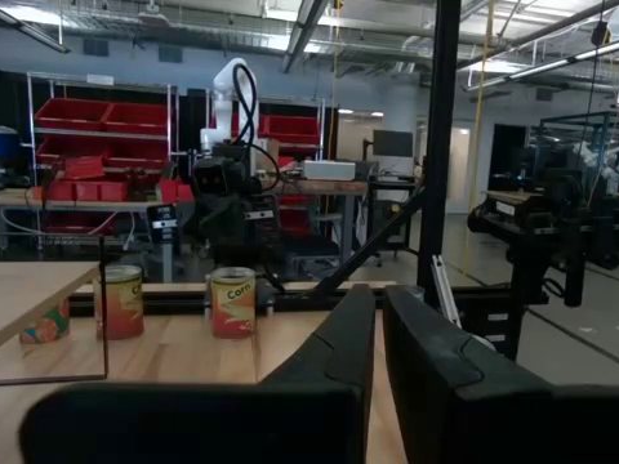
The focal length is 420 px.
The camera sees the spot at pixel (105,195) at a depth of 3071 millimetres.
In this image, the depth of the spot at pixel (148,335) is roughly 673 millimetres.
The estimated depth of the spot at pixel (231,304) from the camera is 651 millimetres.
Of the spot at pixel (528,218) and the spot at pixel (151,58), the one nearer the lens is the spot at pixel (528,218).
Looking through the camera, the spot at pixel (494,338) is about 847 millimetres away.
The distance from the camera to the spot at pixel (314,84) is 5410 millimetres.
Measured point to point, the spot at pixel (314,84) and the spot at pixel (151,58) are 2071 millimetres apart.
